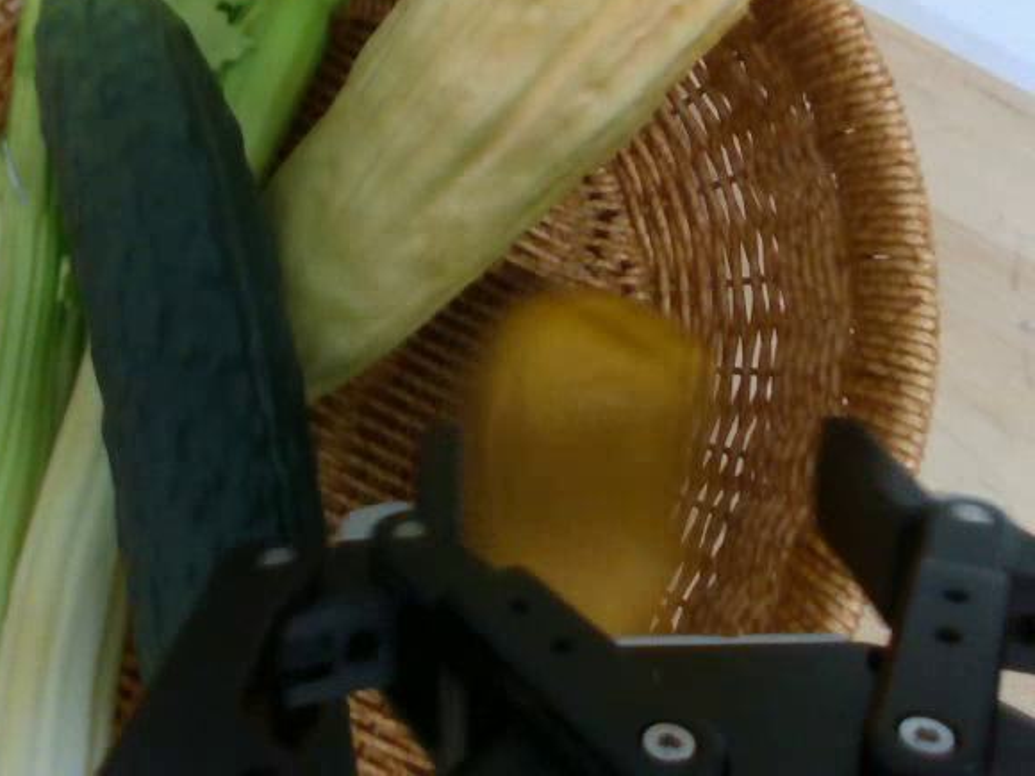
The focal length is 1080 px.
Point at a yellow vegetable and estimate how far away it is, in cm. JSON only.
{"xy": [538, 49], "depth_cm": 20.5}
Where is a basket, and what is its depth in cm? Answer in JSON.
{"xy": [762, 213], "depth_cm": 26.8}
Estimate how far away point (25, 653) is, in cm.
23.4
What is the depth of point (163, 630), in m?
0.199
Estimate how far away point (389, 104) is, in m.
0.219
